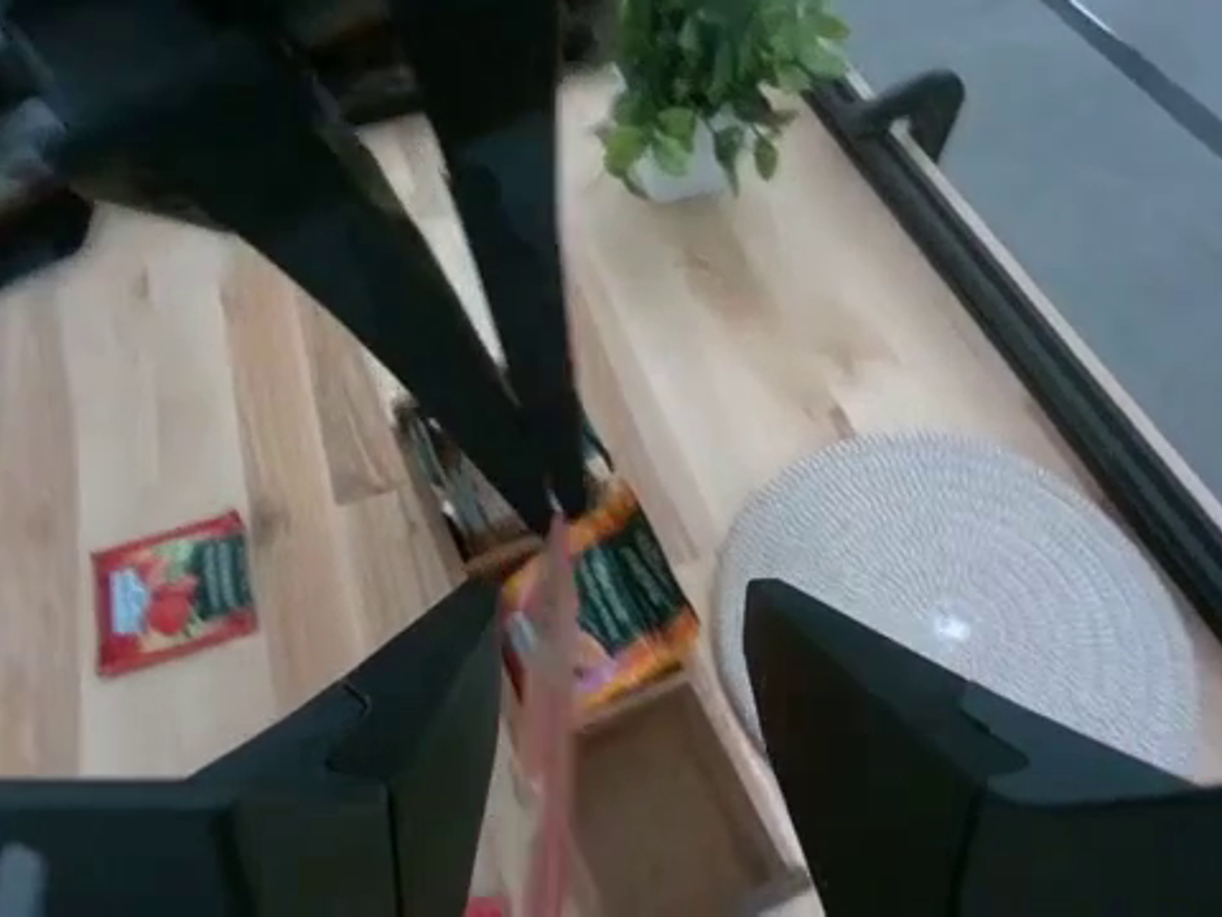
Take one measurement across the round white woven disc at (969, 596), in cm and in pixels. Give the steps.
Real span ≈ 19.8 cm
Edge pixels: (716, 578), (1178, 612)
Apparent span = √((1178 − 716)² + (612 − 578)²) = 463 px
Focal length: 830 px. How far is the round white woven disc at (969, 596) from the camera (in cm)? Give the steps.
Depth = focal length × real span ÷ apparent span = 830 × 19.8 ÷ 463 = 35.5 cm
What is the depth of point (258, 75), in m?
0.096
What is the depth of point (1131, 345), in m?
1.433
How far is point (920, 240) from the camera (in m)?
0.478
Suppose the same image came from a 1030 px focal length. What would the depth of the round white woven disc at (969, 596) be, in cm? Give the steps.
Depth = focal length × real span ÷ apparent span = 1030 × 19.8 ÷ 463 = 44.0 cm
